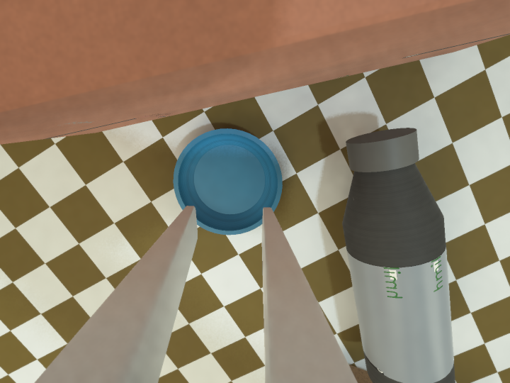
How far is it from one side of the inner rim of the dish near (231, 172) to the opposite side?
Approximately 2.1 inches.
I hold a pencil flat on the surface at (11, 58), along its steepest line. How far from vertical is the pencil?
Approximately 90 degrees.
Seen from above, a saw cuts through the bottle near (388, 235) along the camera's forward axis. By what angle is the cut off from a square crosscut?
Approximately 77 degrees.
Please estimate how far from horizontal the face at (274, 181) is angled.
Approximately 55 degrees.
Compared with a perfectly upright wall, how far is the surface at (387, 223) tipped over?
Approximately 60 degrees.
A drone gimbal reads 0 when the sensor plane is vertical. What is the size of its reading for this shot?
Approximately 75 degrees.
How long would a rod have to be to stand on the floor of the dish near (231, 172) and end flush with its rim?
Approximately 0.3 inches.
